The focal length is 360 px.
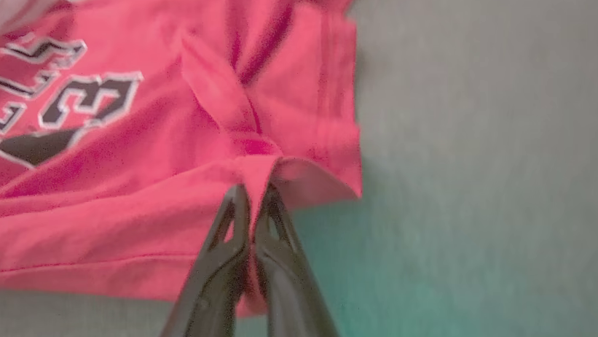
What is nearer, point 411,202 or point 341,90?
point 411,202

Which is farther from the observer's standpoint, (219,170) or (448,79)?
(448,79)

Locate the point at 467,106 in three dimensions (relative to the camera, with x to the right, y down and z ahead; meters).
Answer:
(0.072, -0.026, 0.165)

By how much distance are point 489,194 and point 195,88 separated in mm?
132

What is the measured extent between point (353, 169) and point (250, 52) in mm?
89

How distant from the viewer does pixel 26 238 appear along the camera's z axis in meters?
0.13

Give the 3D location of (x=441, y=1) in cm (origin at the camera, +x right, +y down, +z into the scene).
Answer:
(7.6, -9.0, 20.3)

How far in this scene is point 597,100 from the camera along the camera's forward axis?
156 mm

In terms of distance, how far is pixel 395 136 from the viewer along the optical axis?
164 mm

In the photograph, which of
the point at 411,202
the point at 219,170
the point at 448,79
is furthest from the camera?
the point at 448,79

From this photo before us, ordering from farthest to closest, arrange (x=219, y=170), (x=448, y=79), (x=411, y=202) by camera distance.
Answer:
(x=448, y=79)
(x=411, y=202)
(x=219, y=170)

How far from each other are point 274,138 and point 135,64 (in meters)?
0.12

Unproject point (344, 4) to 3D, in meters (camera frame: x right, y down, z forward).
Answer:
(0.026, -0.096, 0.214)

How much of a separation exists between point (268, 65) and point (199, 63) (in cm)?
3.6

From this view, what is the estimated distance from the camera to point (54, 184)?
162mm

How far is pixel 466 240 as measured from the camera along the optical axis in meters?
0.14

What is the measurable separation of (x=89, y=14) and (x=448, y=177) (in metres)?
0.26

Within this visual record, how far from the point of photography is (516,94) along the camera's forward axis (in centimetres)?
16.4

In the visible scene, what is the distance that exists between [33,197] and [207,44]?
11.7 centimetres

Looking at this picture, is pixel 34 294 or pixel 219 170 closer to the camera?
pixel 219 170

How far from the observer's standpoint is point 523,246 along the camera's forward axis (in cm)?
13.6

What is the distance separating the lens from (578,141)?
0.489ft

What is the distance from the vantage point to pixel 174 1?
0.22 meters
